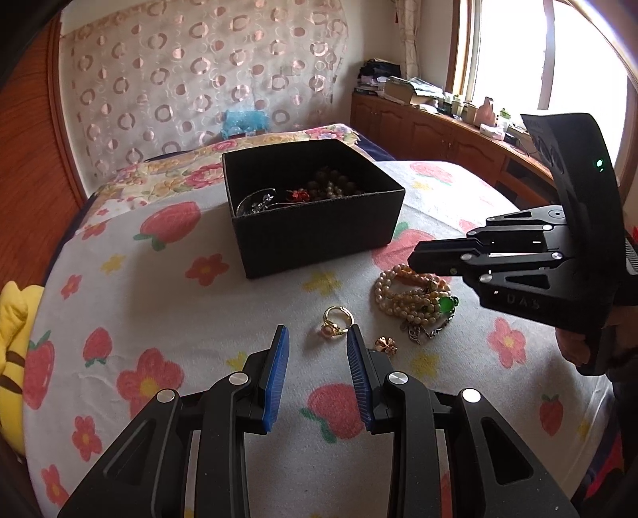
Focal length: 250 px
camera to the spot at (413, 263) distance pls
Report lengths in inches.
Answer: 6.9
For this photo, is the spot at (272, 194) or the spot at (381, 284) closer to the camera?
Answer: spot at (381, 284)
From where this photo was taken, how far away is the spot at (220, 197) (inches)?
Answer: 10.3
please estimate depth for the spot at (203, 214)
Report lengths in inches.
Answer: 9.4
what depth is the spot at (125, 264) at
Report lengths in inches.
Answer: 7.3
Quick one: depth of the spot at (402, 224) (inches)?
Answer: 9.3
How far is the spot at (272, 194) away from the spot at (220, 197) (inches)?
Answer: 3.1
